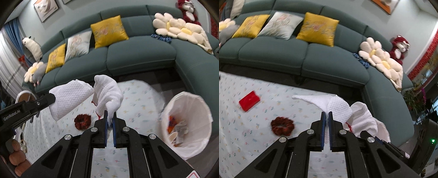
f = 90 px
- the depth at the green sofa near (297, 54)?
(1) 703 millimeters
(2) 2396 millimeters
(3) 1298 millimeters
- (1)
- Camera distance of the white embossed paper towel near (335, 107)?
(1) 135 millimeters
(2) 269 millimeters
(3) 34 millimeters
(4) 68 millimeters
- (1)
- Which is nearest the camera out of the surface at (307, 27) and the dark red scrunchie near (282, 126)?
(1) the surface at (307, 27)
(2) the dark red scrunchie near (282, 126)
- (2)
- Which of the red packet near (249, 100) and the surface at (264, 141) is the camera farther from?
(1) the surface at (264, 141)
(2) the red packet near (249, 100)
- (2)
- How much is the distance from the white embossed paper towel near (335, 107) to the dark red scrunchie near (282, 126)?
(1) 485 millimeters
(2) 1966 millimeters
(3) 976 millimeters
(4) 241 millimeters
- (4)
- Estimate the camera's range to the surface at (315, 107).
(1) 389 millimeters
(2) 657 millimeters
- (1)
- Depth to the surface at (282, 86), please.
(1) 389 millimeters
(2) 222 millimeters
- (1)
- In this photo, does the surface at (368, 127) lie less than 300 millimeters from the point the shot was taken from?
(1) No
(2) Yes
- (2)
